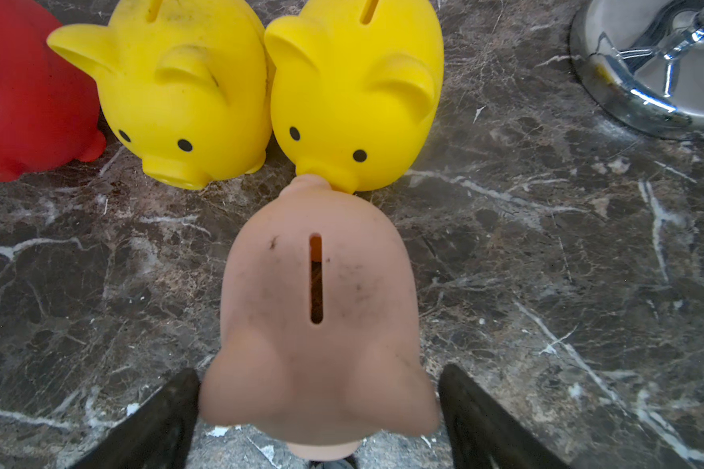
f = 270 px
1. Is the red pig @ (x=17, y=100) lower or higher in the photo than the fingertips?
Higher
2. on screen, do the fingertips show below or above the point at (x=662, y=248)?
Below
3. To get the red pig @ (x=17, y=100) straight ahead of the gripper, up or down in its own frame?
Up
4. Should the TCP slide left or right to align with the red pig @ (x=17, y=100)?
Left!
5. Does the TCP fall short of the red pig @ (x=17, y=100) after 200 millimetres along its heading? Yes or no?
no
